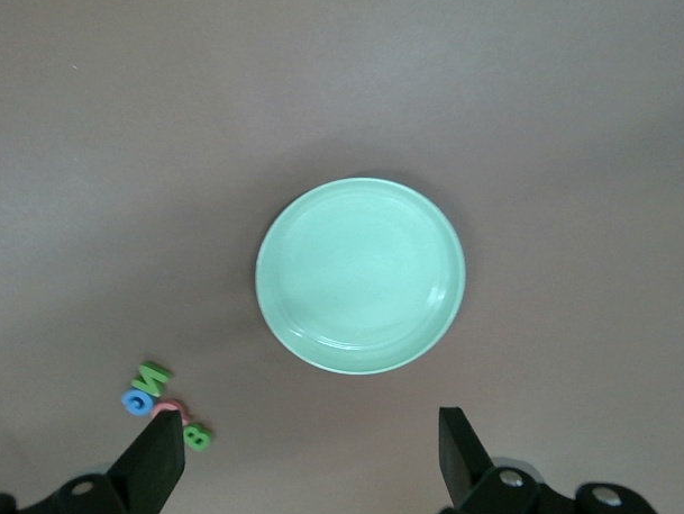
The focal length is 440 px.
Which one is closer to the lens, point 673,80 or point 554,449, in this image?
point 673,80
0.2 meters: is point 114,145 farther than that from the camera? Yes or no?
yes
Let me check the distance from point 217,142 to point 598,142. Roughly is fine.
approximately 0.36 meters
What's the camera depth reading for point 598,142? Roughly is fine.
approximately 0.41 meters
Can you tell how far point 217,142 is from the camera? Roughly is fine.
approximately 0.40 meters
So how far away from us is point 611,400 in this picture? Roughly is fine.
approximately 0.49 meters
What's the depth of point 613,494 in this frame? Roughly is fine.
approximately 0.09 meters
